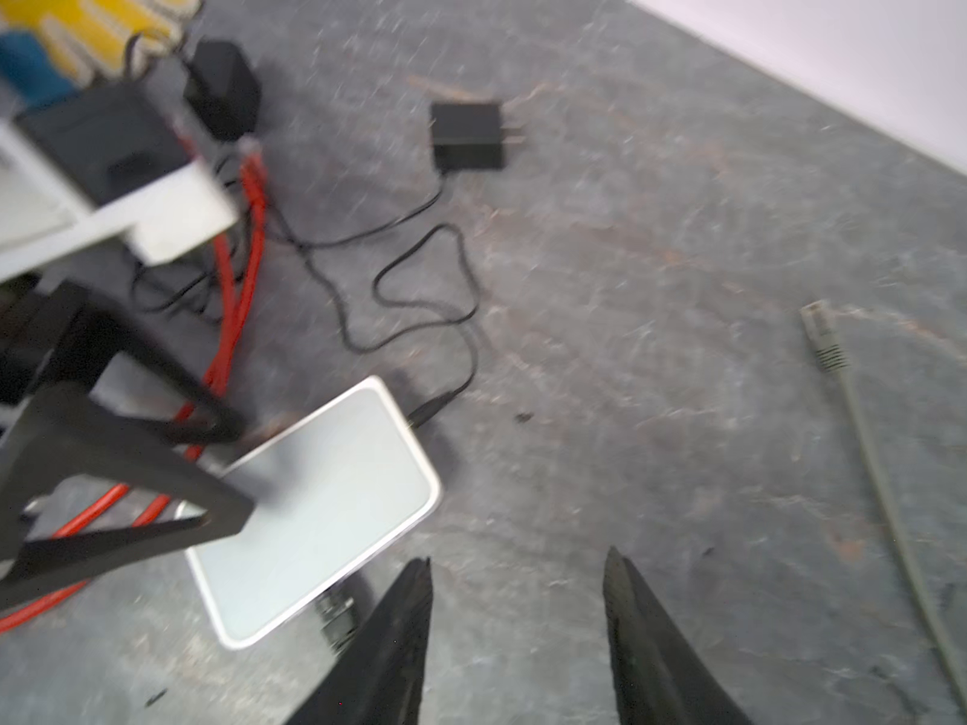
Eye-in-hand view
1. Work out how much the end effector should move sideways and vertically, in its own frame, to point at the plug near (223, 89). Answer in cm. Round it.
left: 18 centimetres / up: 11 centimetres
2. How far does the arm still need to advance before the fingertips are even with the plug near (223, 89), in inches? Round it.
9 inches
